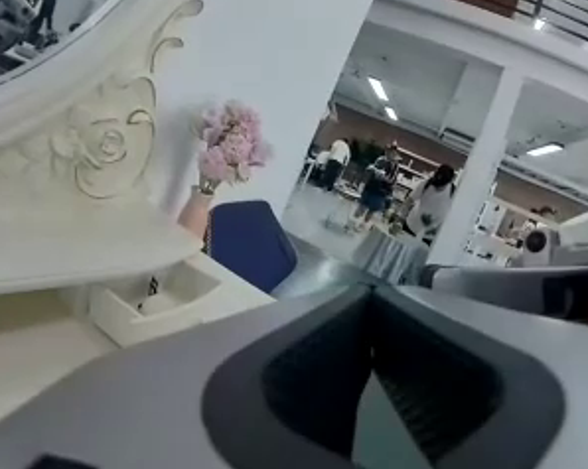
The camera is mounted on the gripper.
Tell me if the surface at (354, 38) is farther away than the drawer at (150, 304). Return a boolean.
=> true
